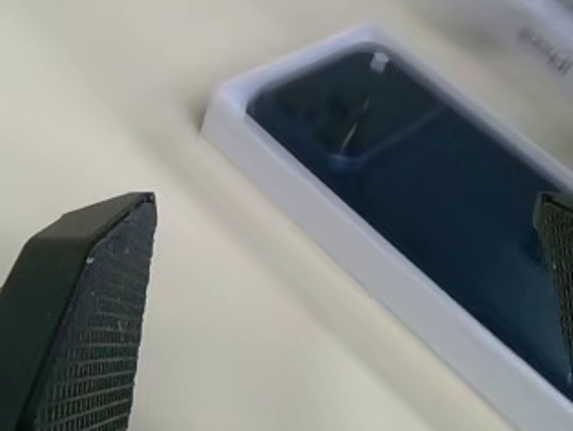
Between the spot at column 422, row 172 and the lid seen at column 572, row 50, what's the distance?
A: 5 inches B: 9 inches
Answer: A
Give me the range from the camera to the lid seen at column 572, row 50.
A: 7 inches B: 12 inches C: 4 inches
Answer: B
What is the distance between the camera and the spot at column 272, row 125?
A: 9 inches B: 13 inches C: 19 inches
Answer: A
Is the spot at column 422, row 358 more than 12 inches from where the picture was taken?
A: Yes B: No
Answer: B
